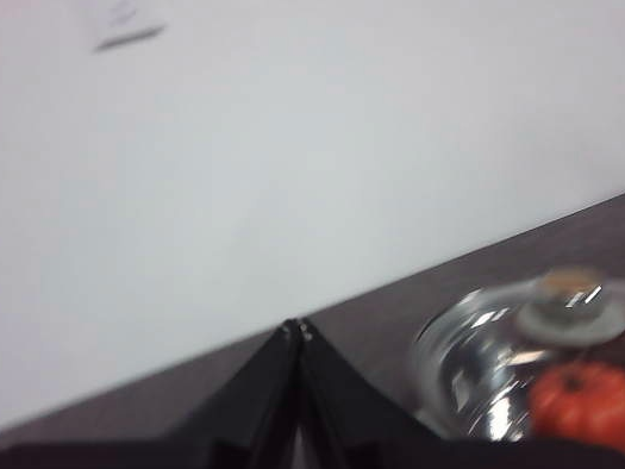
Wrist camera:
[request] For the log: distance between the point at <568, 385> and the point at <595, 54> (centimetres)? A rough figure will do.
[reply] approx 72 cm
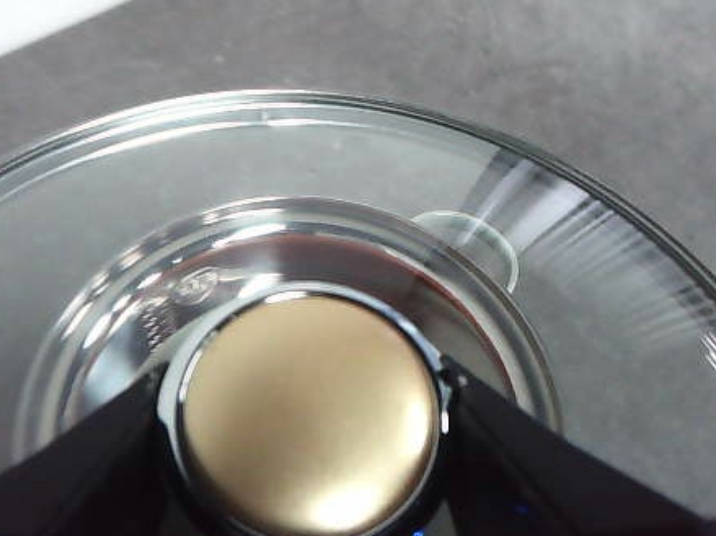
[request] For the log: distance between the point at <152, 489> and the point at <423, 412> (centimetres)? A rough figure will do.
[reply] approx 4 cm
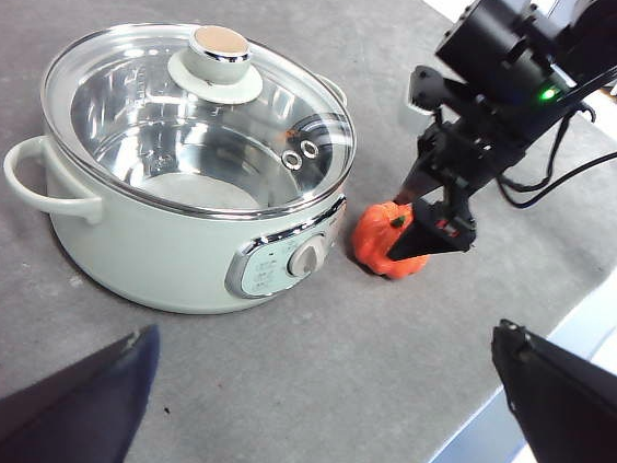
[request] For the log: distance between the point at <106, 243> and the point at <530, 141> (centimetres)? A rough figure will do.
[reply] approx 33 cm
